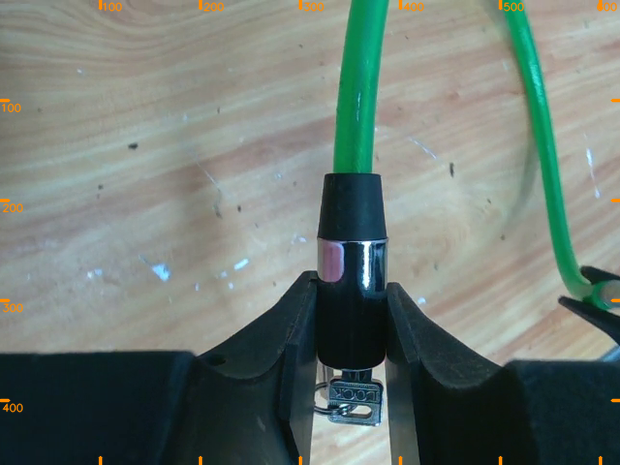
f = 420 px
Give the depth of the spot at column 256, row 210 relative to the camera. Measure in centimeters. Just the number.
24
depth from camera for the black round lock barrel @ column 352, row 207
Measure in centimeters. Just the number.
12
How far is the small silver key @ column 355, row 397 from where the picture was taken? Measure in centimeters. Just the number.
12
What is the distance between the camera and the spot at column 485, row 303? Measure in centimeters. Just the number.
30
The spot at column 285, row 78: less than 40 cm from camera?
Yes.
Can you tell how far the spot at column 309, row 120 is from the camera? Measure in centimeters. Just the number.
25
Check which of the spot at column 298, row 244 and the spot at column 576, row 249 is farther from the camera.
spot at column 576, row 249
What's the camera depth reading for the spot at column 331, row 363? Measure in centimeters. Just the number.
12
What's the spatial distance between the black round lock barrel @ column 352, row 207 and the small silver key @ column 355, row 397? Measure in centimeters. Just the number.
6
